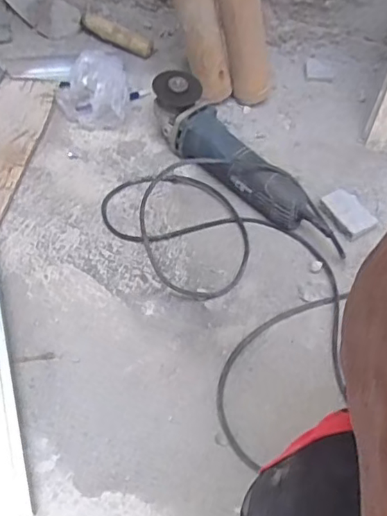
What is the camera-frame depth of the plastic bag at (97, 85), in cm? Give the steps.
Edges: (92, 50), (92, 129)
Real size parallel to the image plane ≈ 12.2 cm
Apparent size = 129 - 50 = 79 px
Focal length ≈ 540 px
Distance from the camera = focal length × real size / apparent size = 540 × 12.2 / 79 = 83.4 cm
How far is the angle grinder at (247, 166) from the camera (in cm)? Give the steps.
Edges: (158, 74), (342, 258)
Real size parallel to the image plane ≈ 35.9 cm
Apparent size = √((342 - 158)² + (258 - 74)²) = 260 px
Distance from the camera = focal length × real size / apparent size = 540 × 35.9 / 260 = 74.6 cm
